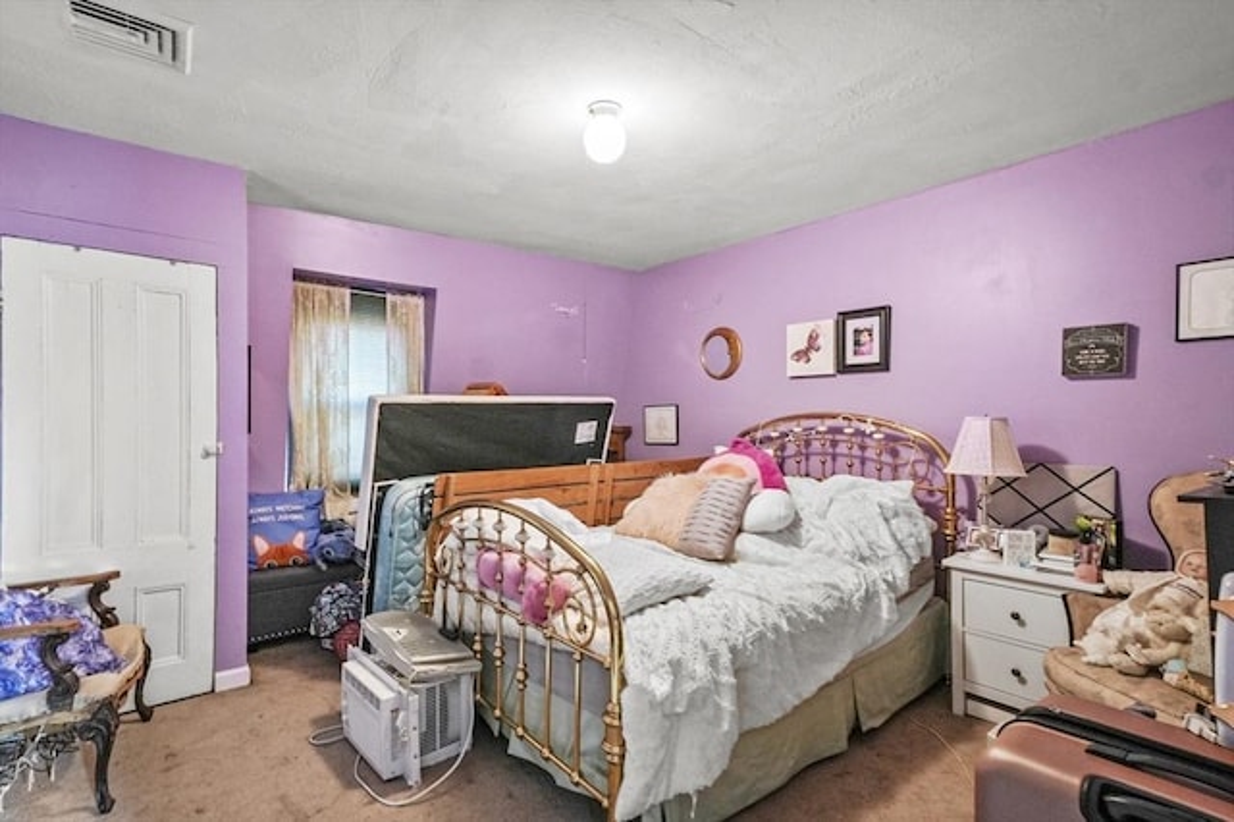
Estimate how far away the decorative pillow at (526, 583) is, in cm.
210.5
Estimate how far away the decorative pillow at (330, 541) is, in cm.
355.5
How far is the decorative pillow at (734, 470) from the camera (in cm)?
322.8
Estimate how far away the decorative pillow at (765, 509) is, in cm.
285.2
